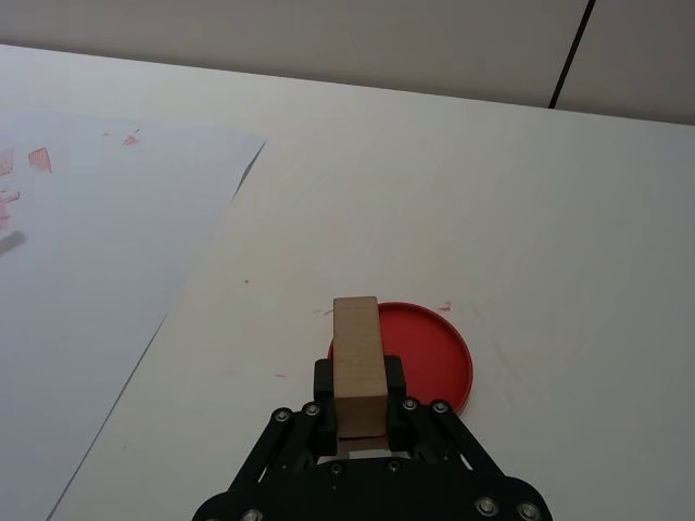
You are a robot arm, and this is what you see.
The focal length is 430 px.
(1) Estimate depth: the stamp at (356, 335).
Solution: Approximately 16.6 centimeters.
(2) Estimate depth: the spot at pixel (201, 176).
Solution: Approximately 28.8 centimeters.
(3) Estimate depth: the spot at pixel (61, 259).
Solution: Approximately 23.9 centimeters.
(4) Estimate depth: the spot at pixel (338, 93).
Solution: Approximately 35.3 centimeters.
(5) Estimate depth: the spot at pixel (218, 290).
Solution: Approximately 22.9 centimeters.
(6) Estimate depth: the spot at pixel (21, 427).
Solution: Approximately 17.9 centimeters.
